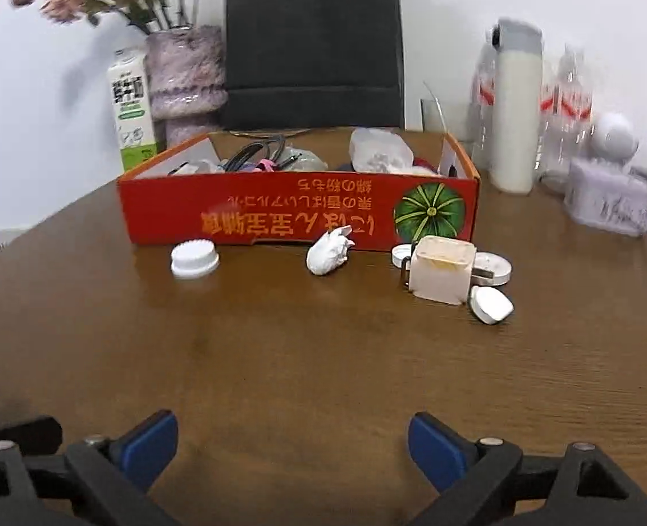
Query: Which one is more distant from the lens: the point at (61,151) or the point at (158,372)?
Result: Looks like the point at (61,151).
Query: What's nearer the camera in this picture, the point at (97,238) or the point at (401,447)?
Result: Should be the point at (401,447).
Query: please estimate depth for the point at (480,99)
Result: About 56.8 cm from the camera.
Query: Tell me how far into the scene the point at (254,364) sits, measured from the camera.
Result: 23.6 cm or so.
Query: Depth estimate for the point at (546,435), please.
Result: Close to 17.9 cm.
